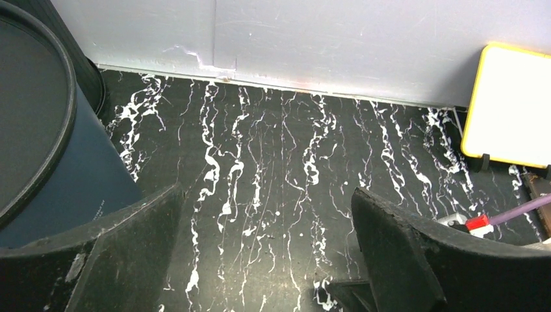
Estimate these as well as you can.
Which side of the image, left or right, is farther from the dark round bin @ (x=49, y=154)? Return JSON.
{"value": "right"}

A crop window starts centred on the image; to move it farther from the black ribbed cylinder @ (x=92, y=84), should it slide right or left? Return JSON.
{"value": "right"}

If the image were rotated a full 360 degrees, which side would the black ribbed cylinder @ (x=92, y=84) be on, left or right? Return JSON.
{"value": "left"}

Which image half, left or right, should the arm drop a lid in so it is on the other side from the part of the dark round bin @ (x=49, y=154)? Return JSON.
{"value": "right"}

